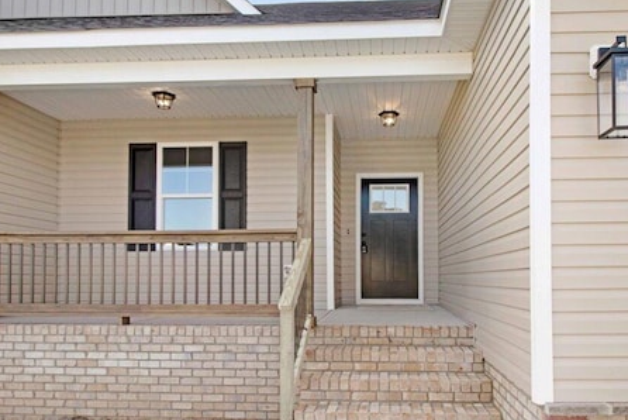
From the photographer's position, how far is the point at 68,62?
531 cm

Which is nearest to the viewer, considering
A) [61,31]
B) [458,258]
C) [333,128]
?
[61,31]

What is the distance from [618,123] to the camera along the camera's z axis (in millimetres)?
2666

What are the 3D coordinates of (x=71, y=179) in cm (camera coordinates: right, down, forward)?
(-305, -39, 761)

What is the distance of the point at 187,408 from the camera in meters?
5.22

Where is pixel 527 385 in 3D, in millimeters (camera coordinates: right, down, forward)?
(1140, 937, 3057)

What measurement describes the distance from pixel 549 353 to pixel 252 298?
15.4 feet

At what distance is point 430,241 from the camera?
7966 millimetres

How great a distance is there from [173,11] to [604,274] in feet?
17.4

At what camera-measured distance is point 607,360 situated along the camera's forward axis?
112 inches

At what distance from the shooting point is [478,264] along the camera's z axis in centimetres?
472

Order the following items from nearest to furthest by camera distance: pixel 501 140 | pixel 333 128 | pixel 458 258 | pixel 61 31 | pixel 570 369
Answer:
1. pixel 570 369
2. pixel 501 140
3. pixel 61 31
4. pixel 458 258
5. pixel 333 128

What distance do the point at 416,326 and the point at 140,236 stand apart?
8.45ft

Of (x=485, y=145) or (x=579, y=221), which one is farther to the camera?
(x=485, y=145)

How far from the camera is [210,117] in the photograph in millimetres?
7411

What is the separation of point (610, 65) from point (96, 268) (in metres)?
6.37

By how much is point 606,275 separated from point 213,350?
347 centimetres

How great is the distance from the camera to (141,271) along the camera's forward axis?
735 centimetres

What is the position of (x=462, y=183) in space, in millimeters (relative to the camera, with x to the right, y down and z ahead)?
(1444, -253, 5553)

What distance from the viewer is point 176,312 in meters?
5.33

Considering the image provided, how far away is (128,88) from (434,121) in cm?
358

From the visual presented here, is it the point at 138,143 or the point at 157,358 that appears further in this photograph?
the point at 138,143

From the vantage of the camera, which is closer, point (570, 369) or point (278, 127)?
point (570, 369)
